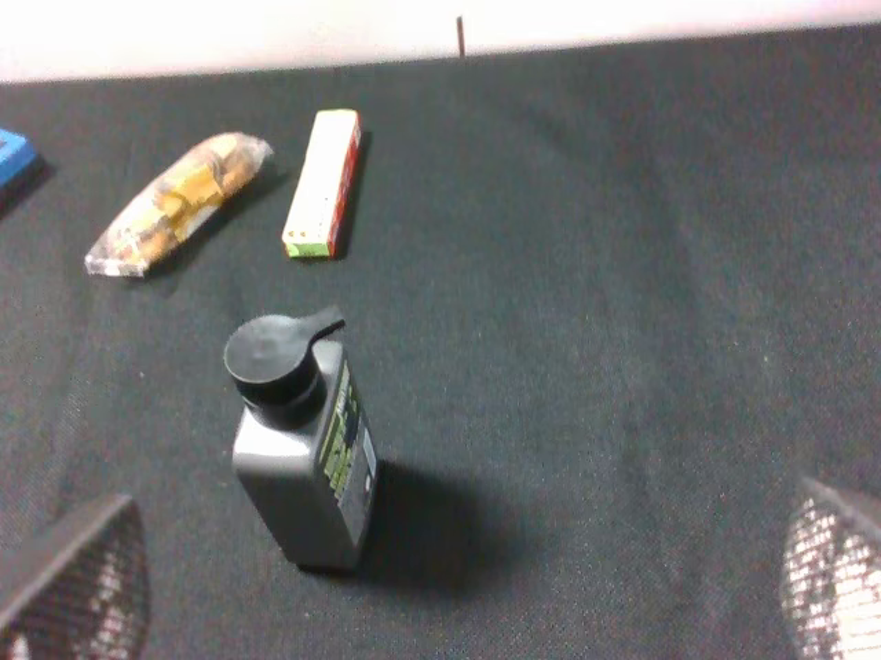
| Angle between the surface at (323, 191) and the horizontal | 1° |
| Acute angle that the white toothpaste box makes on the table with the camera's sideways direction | 85° |
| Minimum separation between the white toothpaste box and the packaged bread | 2 centimeters |
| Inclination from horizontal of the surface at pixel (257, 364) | 2° |
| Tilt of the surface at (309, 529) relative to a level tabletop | 89° |
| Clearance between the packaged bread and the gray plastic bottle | 20 centimeters |
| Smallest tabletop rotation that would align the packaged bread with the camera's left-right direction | 46° |
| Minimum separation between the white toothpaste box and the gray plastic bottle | 16 centimeters |
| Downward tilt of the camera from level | 51° |
